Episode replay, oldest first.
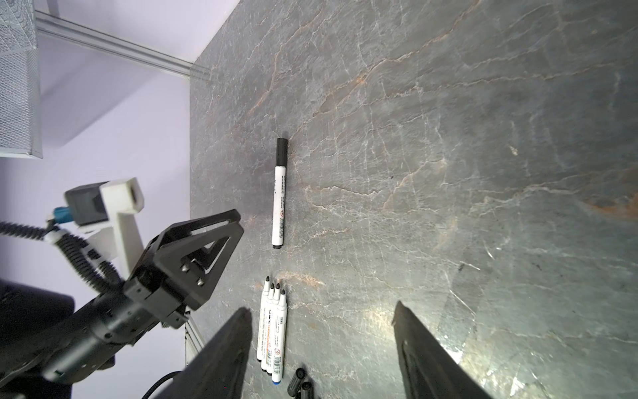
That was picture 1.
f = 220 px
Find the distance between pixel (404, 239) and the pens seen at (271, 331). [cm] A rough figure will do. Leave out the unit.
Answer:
24
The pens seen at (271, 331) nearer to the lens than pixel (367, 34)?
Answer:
nope
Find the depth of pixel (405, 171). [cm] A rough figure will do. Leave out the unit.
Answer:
18
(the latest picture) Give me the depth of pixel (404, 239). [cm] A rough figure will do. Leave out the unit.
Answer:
18
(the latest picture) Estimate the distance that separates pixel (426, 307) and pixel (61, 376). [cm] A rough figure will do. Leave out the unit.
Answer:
32
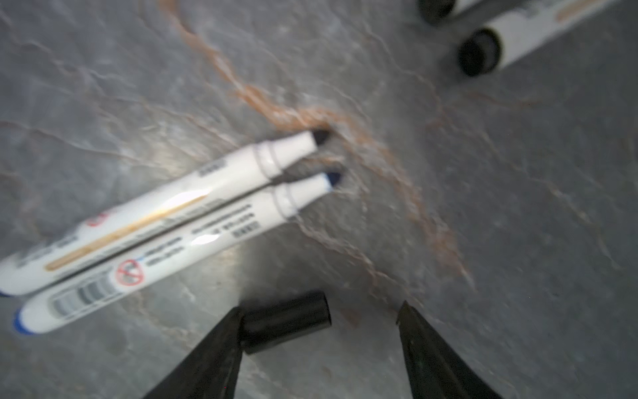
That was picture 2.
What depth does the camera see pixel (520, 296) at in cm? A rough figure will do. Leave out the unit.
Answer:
10
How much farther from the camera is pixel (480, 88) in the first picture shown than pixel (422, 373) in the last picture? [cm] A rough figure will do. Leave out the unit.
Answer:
6
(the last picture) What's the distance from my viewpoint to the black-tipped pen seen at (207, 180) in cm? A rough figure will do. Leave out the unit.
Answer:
7
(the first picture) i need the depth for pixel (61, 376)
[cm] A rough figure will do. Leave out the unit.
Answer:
20
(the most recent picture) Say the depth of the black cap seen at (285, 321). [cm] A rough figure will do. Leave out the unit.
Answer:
9
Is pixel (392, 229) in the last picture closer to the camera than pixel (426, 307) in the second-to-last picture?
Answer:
yep
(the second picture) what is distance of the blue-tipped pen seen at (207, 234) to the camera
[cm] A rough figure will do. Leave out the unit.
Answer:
8
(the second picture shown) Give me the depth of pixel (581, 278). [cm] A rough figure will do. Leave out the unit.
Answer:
10
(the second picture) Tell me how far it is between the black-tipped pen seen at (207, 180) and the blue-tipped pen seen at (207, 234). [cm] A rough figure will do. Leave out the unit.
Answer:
2
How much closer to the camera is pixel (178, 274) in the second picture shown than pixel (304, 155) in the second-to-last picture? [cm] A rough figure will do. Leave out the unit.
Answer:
18
